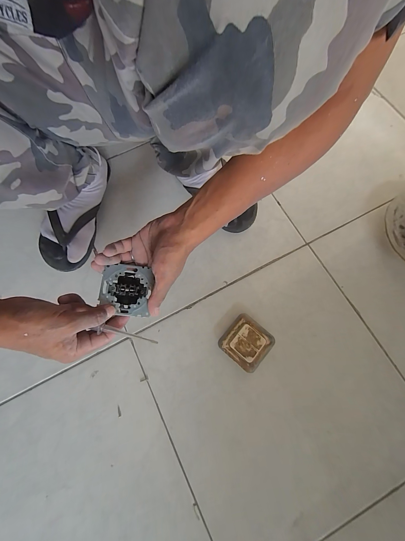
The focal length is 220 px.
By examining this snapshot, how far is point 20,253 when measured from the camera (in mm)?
476

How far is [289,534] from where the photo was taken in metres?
0.334

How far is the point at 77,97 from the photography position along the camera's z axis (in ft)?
0.893

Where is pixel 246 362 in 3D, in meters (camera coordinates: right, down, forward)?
(0.075, 0.158, 0.382)

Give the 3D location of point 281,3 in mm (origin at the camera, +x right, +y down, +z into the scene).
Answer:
(30, -102, 85)

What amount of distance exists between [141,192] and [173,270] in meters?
0.314

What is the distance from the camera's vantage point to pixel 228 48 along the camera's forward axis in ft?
0.328

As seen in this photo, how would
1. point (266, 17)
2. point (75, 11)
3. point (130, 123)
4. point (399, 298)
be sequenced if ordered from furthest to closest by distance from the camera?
point (399, 298), point (130, 123), point (75, 11), point (266, 17)

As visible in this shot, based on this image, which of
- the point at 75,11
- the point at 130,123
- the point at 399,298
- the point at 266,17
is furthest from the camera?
the point at 399,298

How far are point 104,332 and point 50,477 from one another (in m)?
0.298

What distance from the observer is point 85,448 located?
1.233ft

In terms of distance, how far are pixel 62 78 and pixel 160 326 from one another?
375 millimetres

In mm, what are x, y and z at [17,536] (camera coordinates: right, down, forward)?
(-290, 416, 348)

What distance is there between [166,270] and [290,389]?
313mm

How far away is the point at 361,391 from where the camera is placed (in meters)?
0.383

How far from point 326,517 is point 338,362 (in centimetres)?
22.5

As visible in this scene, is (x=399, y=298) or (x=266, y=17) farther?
(x=399, y=298)

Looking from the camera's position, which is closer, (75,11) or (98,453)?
(75,11)

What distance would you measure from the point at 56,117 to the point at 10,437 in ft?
1.691

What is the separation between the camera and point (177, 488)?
356 millimetres

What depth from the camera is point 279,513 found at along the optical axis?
0.340 metres

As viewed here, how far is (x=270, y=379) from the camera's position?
39.7cm

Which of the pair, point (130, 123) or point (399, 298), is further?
point (399, 298)
